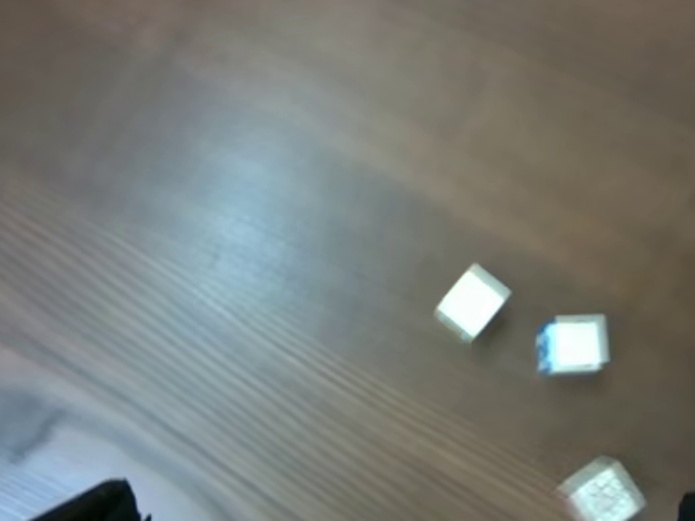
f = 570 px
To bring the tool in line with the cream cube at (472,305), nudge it right.
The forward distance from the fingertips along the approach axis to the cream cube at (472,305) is 23.6 cm.
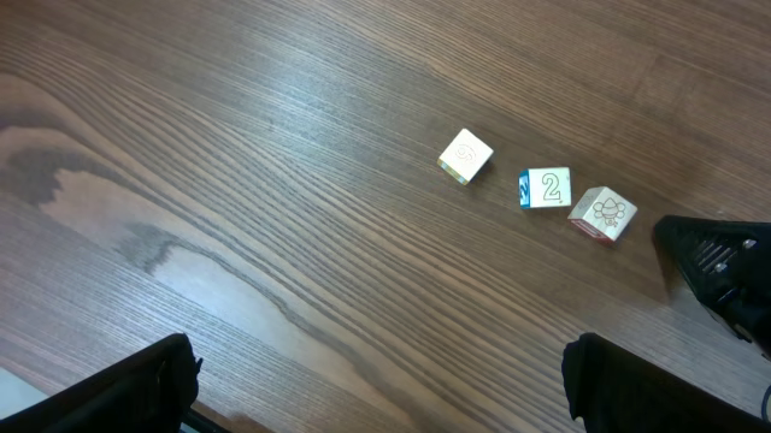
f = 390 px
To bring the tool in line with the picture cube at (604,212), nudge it right.
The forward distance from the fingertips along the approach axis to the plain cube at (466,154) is 21.7 cm.
